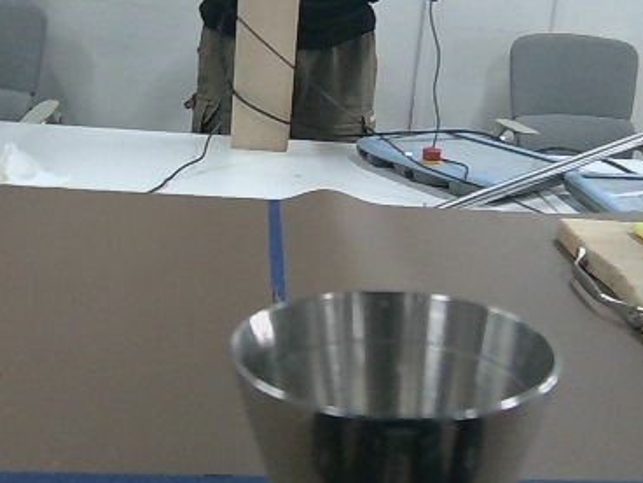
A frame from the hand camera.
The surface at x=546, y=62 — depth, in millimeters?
Looks like 2451 millimeters.
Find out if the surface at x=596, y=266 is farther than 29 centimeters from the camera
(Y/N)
Y
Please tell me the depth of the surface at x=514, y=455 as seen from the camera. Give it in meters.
Looks like 0.233 meters.
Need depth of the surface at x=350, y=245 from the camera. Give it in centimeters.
63.0 centimeters from the camera.
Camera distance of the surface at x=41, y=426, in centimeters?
It's about 37.6 centimeters away.
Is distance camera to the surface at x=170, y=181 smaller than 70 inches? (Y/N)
Y
